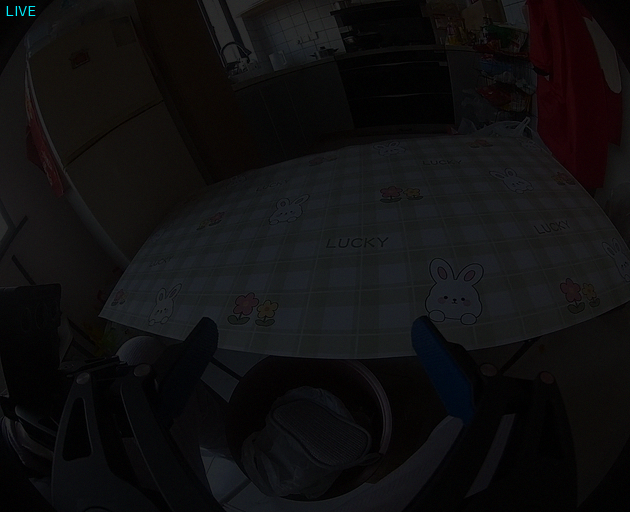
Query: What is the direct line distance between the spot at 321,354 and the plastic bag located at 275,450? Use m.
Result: 0.172 m
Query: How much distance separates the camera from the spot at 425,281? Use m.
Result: 0.275 m
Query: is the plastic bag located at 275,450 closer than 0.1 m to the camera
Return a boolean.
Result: false
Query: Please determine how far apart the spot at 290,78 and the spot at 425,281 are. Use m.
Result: 1.912 m
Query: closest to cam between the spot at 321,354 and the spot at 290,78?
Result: the spot at 321,354
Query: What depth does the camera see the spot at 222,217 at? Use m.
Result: 0.556 m
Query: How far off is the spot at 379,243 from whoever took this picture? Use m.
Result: 0.343 m
